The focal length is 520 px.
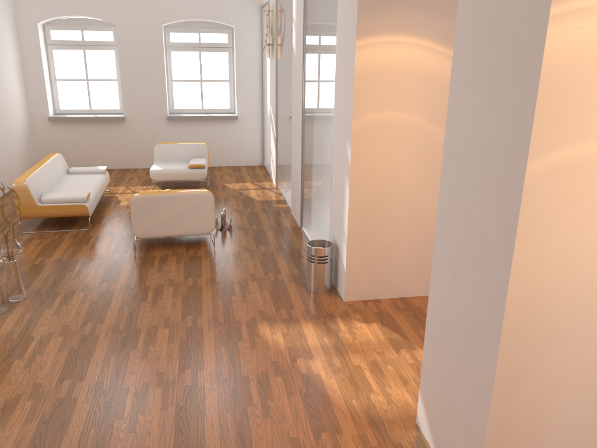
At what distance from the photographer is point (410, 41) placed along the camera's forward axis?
13.4 feet

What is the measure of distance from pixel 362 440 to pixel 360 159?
7.29ft

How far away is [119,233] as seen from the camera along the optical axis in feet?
21.0

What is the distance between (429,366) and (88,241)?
4583 millimetres

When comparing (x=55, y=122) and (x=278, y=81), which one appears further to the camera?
(x=55, y=122)

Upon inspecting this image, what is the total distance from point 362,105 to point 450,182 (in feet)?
5.85

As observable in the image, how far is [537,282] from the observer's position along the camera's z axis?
7.02 ft

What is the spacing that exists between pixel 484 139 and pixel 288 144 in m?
5.28

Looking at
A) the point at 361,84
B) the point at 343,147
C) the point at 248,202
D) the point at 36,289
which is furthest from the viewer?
the point at 248,202

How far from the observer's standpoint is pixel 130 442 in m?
2.95

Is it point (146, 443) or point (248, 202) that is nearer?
point (146, 443)

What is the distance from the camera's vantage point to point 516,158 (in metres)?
2.03

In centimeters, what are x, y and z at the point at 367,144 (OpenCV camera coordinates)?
(57, -65, 428)

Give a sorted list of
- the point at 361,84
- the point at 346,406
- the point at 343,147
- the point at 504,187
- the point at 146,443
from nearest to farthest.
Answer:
the point at 504,187 < the point at 146,443 < the point at 346,406 < the point at 361,84 < the point at 343,147

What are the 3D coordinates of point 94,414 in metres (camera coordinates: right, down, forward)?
(-1.26, 1.17, 3.18)

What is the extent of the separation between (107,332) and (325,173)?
2.54 metres

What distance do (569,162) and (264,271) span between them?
368cm

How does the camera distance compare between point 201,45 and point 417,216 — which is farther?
point 201,45

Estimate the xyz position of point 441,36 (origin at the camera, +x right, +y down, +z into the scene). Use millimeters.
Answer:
(1139, -1492, 4115)

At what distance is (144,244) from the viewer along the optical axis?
6.03m

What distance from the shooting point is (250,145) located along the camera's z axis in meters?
10.3

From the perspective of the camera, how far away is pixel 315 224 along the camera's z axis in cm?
584

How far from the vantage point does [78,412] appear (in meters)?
3.20
